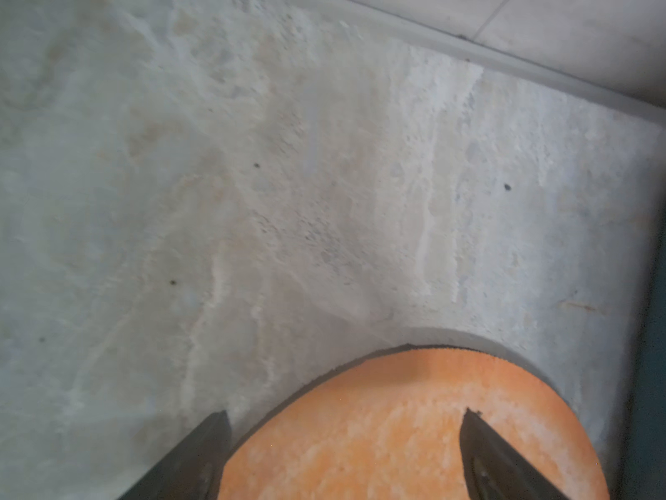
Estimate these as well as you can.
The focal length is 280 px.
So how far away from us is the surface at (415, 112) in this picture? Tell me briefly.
The camera sees the surface at (415, 112) at a depth of 11.4 cm.
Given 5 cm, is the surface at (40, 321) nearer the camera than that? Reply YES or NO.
NO
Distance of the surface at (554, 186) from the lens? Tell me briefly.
In camera coordinates, the surface at (554, 186) has a depth of 12.9 cm.
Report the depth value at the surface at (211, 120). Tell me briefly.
The distance between the lens and the surface at (211, 120) is 9.8 cm.
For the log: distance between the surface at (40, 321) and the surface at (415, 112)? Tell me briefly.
The estimated distance from the surface at (415, 112) to the surface at (40, 321) is 14.3 cm.
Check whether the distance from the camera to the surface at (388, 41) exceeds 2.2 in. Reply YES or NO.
YES
